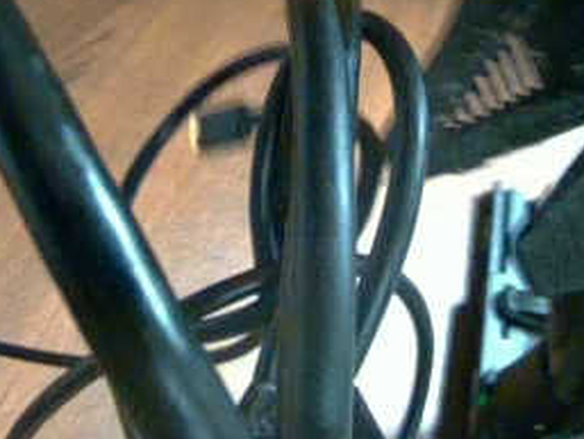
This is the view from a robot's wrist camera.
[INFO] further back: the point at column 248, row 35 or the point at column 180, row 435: The point at column 248, row 35
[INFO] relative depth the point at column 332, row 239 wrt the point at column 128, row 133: -0.431 m
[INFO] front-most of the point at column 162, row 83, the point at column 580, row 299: The point at column 580, row 299
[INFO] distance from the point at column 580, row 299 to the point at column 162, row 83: 0.333 m
